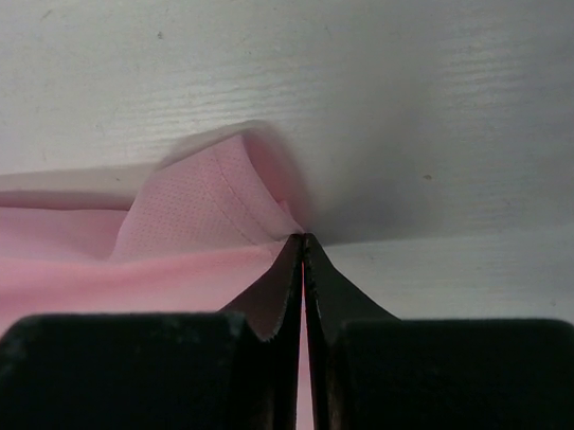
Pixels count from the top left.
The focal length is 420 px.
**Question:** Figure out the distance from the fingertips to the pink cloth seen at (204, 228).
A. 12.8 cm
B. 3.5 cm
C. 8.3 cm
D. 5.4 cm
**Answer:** B

